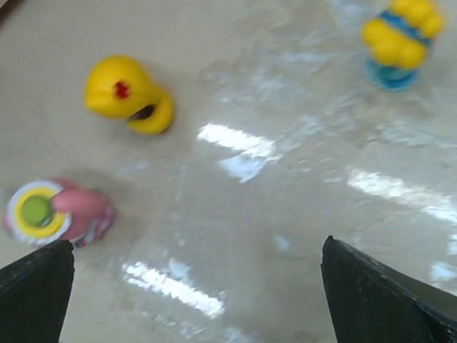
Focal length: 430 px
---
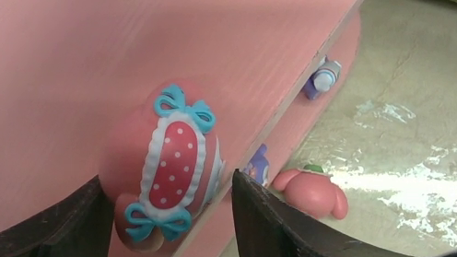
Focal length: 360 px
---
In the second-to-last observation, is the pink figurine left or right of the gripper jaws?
left
